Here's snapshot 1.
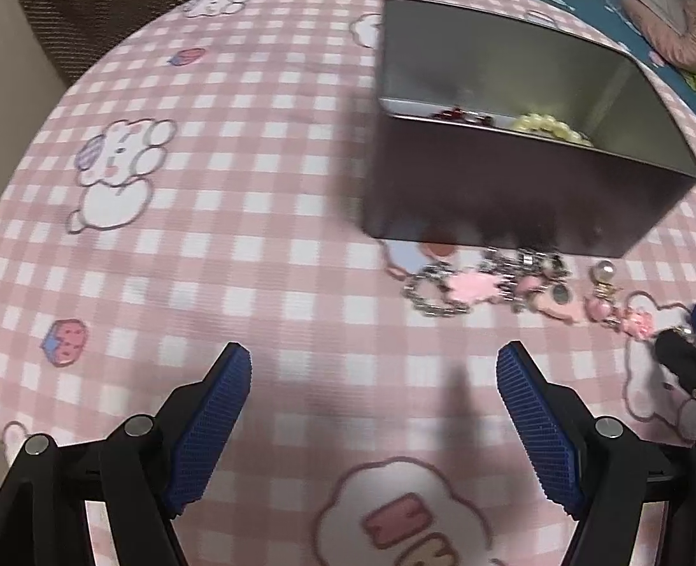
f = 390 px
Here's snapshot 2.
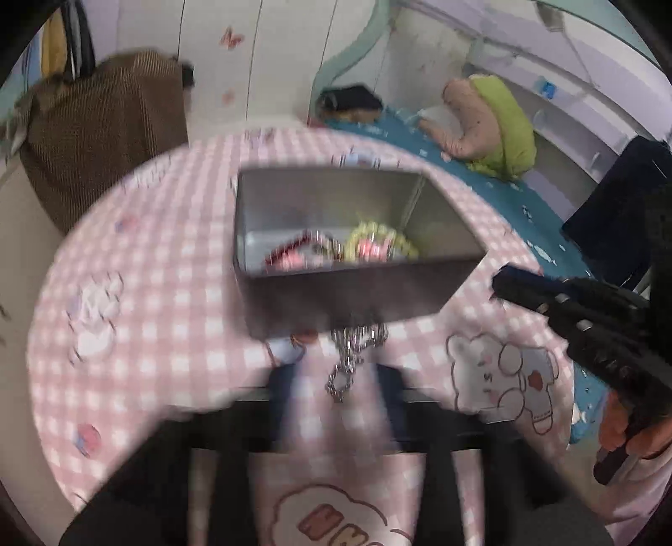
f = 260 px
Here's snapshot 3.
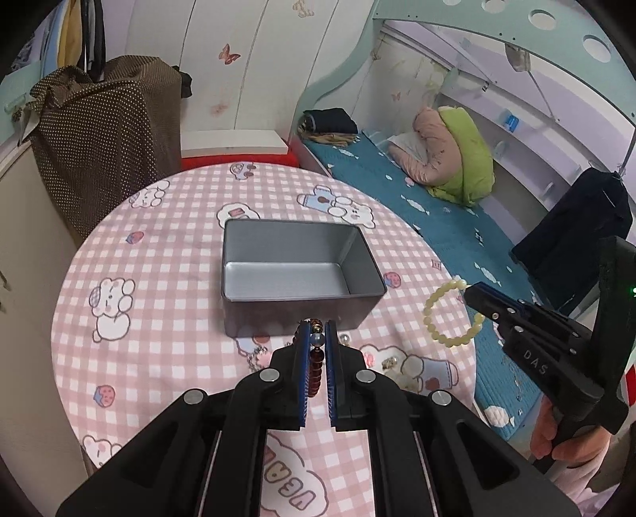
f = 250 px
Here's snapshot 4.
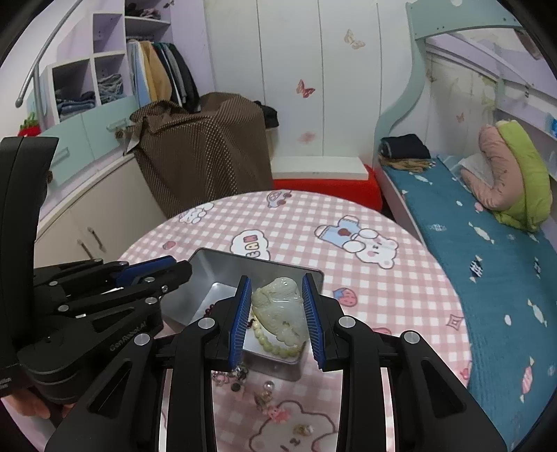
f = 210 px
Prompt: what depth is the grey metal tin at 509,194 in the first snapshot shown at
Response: 13.6 centimetres

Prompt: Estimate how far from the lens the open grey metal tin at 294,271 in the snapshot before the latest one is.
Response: 29.1 centimetres

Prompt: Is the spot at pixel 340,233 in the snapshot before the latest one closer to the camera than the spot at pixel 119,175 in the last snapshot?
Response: Yes

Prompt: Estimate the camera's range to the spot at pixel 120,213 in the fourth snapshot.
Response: 76.8 centimetres

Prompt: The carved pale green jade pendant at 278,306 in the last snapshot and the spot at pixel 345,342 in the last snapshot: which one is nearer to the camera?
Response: The spot at pixel 345,342 in the last snapshot

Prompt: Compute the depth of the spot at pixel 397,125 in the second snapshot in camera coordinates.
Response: 134.6 centimetres

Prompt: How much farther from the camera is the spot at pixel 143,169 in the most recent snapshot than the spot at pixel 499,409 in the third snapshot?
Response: 37.8 centimetres

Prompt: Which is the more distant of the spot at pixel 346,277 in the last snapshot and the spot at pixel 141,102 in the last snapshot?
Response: The spot at pixel 141,102 in the last snapshot

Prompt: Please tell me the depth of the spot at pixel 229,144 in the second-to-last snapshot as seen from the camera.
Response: 115.8 centimetres

